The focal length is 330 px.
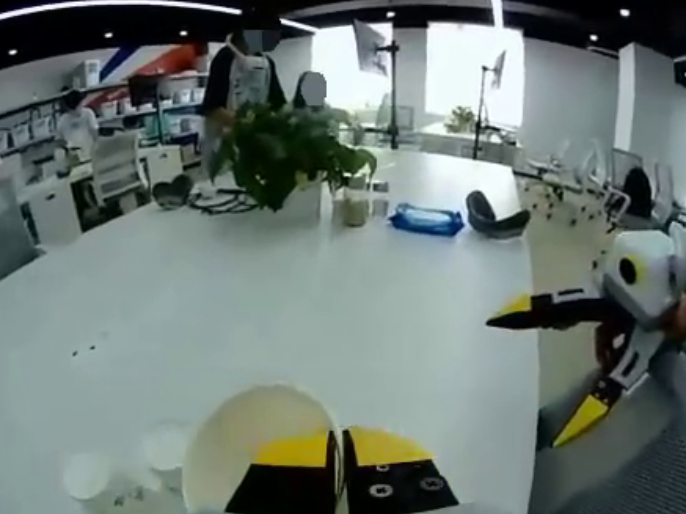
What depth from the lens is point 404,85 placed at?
4.984 metres

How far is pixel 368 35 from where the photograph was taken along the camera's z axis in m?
1.805

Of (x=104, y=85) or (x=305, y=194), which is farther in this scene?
(x=104, y=85)

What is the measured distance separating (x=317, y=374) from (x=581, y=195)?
190.94 inches

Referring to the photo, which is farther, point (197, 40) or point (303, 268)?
point (197, 40)

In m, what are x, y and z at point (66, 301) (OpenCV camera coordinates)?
(-0.569, 0.081, 0.510)

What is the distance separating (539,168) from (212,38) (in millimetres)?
6008

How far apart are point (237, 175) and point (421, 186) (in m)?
0.679

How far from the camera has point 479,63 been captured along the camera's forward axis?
14.130ft

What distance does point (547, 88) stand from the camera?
396.0cm

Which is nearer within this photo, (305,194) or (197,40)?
(305,194)

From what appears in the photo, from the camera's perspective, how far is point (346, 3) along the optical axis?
408.9 centimetres

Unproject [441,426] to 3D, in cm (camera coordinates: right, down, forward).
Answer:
(10.8, 18.0, 31.5)

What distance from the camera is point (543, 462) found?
0.917 ft

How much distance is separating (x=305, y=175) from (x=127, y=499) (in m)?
0.708

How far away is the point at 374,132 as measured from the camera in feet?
7.010

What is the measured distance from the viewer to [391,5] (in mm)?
4031

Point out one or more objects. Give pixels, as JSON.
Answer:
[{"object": "white paper cup", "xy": [248, 439]}]
